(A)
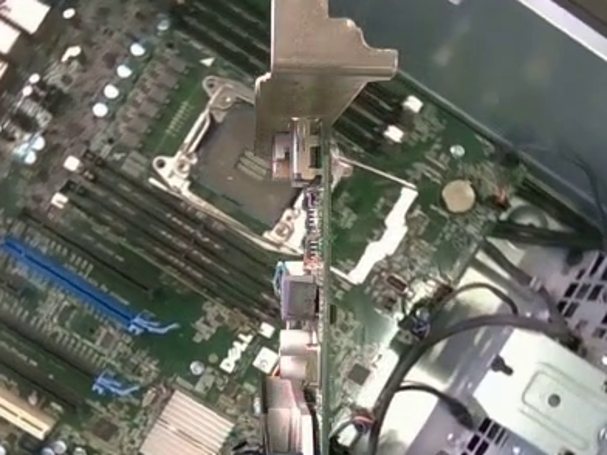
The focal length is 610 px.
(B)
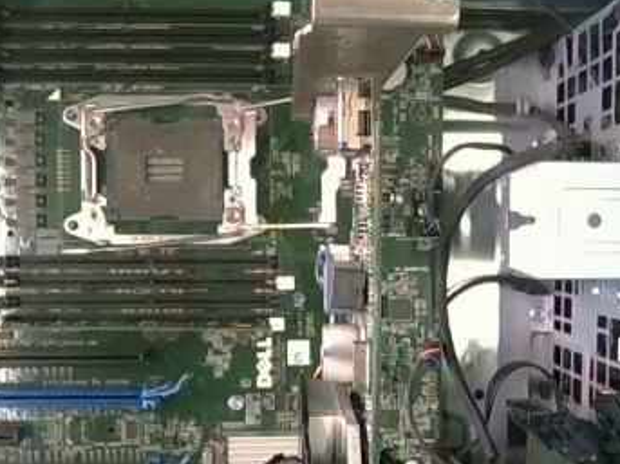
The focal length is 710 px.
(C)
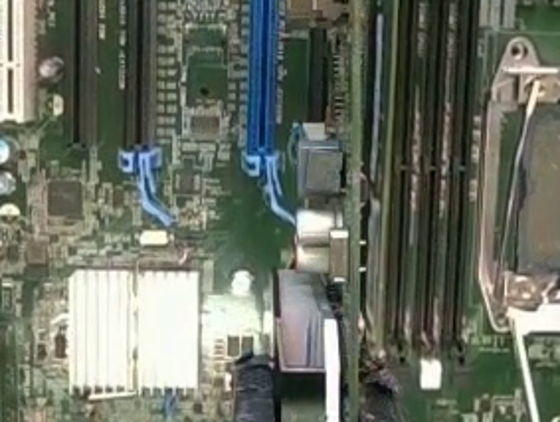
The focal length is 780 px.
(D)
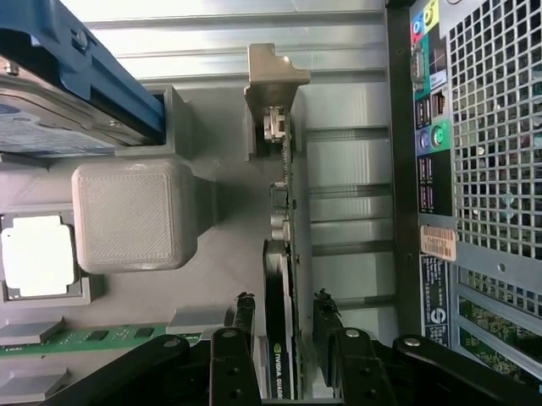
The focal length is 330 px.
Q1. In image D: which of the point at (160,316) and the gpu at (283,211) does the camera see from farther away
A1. The point at (160,316)

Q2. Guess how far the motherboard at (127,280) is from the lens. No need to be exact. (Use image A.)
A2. 347 mm

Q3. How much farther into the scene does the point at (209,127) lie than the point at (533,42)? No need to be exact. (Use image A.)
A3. 106 mm

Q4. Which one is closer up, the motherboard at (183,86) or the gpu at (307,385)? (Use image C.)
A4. The gpu

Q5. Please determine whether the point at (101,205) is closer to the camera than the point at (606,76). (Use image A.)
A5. No

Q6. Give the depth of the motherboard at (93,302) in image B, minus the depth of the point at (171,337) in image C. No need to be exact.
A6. 89 mm

